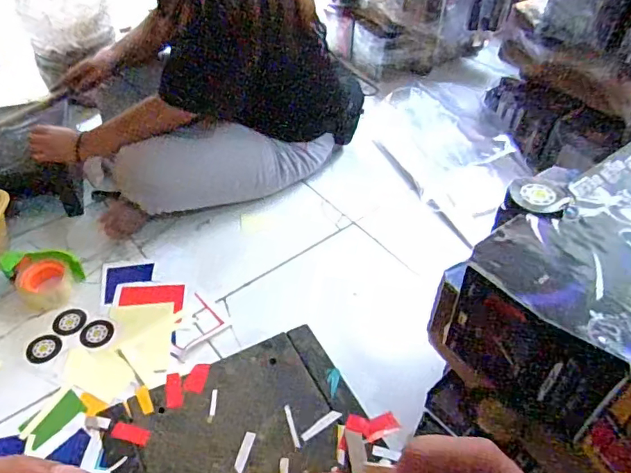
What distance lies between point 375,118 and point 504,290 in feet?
2.923

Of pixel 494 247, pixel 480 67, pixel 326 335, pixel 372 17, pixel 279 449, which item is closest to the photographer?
pixel 494 247

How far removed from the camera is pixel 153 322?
2.854 feet

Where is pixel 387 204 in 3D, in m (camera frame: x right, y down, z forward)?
(0.151, -0.067, 1.066)

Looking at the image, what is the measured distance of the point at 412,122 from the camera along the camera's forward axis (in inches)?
46.59

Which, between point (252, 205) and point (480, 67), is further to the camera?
point (480, 67)

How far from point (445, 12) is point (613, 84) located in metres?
0.438

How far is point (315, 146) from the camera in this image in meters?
1.081

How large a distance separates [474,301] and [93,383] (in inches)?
24.09

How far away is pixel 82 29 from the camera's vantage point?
1.169 metres

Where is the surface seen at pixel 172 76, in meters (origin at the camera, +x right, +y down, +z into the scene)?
(-0.260, -0.291, 0.891)

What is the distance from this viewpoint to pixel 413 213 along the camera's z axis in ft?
3.399

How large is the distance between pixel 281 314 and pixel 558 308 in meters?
0.554

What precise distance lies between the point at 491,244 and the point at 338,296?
0.483 metres

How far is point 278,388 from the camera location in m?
0.584

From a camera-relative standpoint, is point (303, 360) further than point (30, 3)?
No

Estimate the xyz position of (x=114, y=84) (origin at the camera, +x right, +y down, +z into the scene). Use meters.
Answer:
(-0.440, -0.331, 1.064)

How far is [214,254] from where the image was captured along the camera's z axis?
993 mm

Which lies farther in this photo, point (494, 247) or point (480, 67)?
point (480, 67)

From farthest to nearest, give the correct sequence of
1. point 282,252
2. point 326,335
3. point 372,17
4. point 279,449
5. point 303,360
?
point 372,17 → point 282,252 → point 326,335 → point 303,360 → point 279,449

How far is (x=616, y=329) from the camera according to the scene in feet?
1.338

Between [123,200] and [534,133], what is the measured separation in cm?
87.0

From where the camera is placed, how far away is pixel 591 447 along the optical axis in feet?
1.513
